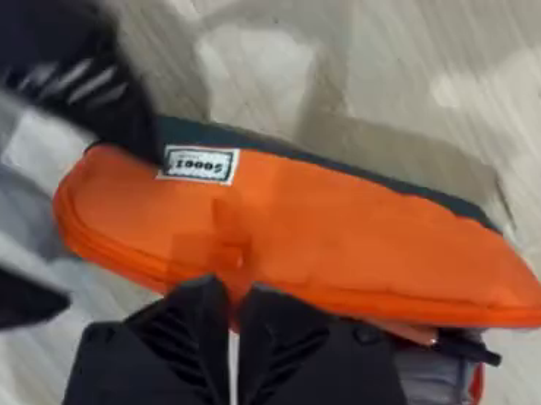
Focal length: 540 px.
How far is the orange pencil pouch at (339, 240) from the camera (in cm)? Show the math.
True span ≈ 21.9 cm
Edges: (61, 183), (538, 282)
Span in the image = √((538 - 61)² + (282 - 183)²) = 487 px
Depth = focal length · true span / span in the image = 540 · 21.9 / 487 = 24.3 cm
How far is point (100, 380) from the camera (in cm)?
12.5
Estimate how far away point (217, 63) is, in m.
0.273
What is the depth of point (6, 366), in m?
0.374
